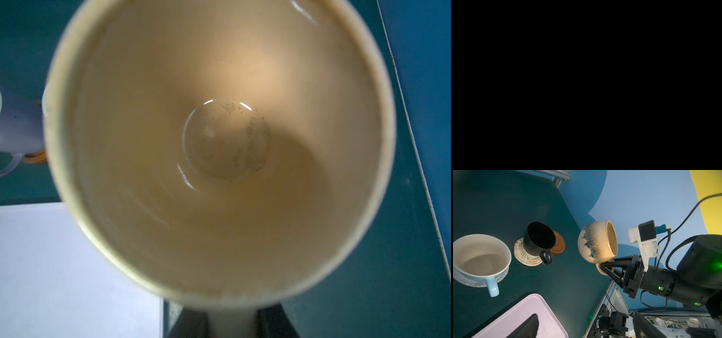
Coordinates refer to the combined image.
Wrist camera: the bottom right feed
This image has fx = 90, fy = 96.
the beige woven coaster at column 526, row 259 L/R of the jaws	Left
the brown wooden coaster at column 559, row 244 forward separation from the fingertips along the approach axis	36.9 cm
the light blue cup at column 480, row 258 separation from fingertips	32.3 cm
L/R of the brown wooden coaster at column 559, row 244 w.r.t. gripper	Left
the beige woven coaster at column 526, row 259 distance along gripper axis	23.6 cm
